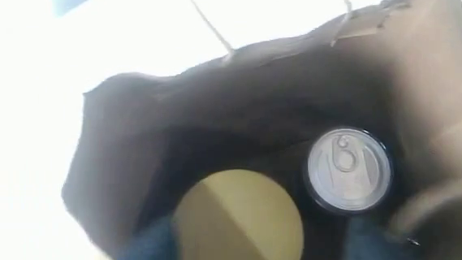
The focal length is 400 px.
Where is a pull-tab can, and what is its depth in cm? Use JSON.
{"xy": [350, 169], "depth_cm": 32.6}
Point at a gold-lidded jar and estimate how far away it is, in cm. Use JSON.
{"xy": [237, 237], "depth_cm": 27.4}
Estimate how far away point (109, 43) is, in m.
0.498
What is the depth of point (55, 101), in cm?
47.3
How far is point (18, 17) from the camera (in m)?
0.529
